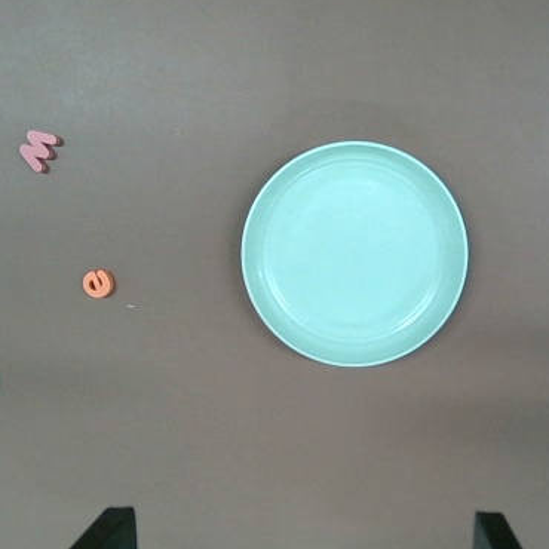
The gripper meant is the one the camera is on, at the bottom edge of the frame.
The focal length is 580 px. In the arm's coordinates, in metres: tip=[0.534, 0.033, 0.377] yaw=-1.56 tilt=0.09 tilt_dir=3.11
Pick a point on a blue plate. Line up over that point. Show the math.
Blue plate: at (355, 254)
Where the gripper would land: (333, 296)
Error right in the picture ~ 0.020 m
Error up in the picture ~ 0.040 m
Picture right, in the arm's axes = (cos(yaw), sin(yaw)) = (cos(-1.56), sin(-1.56)) = (0.011, -1.000)
Picture up, in the arm's axes = (-sin(yaw), cos(yaw)) = (1.000, 0.011)
Move = error right * picture right + error up * picture up = 0.020 * (0.011, -1.000) + 0.040 * (1.000, 0.011) = (0.040, -0.020) m
Goal = tip + move = (0.534, 0.033) + (0.040, -0.020) = (0.574, 0.013) m
Length of the move = sqrt(0.040**2 + (-0.020)**2) = 0.045 m
Already lined up (within 0.02 m)? 0.045 >= 0.02, so no
